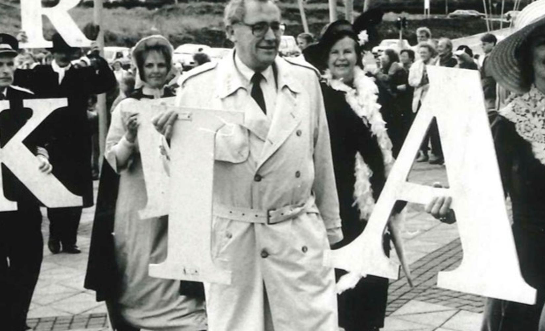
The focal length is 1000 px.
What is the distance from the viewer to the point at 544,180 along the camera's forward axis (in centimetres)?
320

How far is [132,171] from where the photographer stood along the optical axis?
6684 millimetres

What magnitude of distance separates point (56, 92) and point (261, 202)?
6.31m

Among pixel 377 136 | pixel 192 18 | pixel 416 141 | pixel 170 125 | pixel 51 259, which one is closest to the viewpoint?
pixel 416 141

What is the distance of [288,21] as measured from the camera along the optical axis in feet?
80.4

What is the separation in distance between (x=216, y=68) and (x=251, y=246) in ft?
2.62

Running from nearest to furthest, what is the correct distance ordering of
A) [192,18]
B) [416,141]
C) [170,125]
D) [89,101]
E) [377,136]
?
1. [416,141]
2. [170,125]
3. [377,136]
4. [89,101]
5. [192,18]

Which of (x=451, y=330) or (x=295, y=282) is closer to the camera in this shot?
(x=295, y=282)

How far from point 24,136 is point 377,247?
322cm

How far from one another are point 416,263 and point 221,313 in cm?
490

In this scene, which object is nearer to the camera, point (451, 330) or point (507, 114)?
point (507, 114)

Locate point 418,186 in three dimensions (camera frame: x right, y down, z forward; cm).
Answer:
(49, 7, 329)

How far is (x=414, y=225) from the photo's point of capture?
11148 millimetres

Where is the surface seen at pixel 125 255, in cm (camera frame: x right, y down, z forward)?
(-96, 59, 668)

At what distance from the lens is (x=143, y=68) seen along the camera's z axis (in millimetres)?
6435

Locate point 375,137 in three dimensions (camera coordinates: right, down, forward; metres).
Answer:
(0.60, -0.16, 5.76)

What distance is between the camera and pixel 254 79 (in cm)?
435

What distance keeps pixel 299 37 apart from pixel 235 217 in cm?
440

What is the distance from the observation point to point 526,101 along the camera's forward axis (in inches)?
130

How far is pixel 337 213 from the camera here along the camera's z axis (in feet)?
15.1

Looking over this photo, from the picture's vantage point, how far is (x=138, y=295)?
21.7ft

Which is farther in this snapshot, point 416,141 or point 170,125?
point 170,125

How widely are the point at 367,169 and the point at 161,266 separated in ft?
7.13
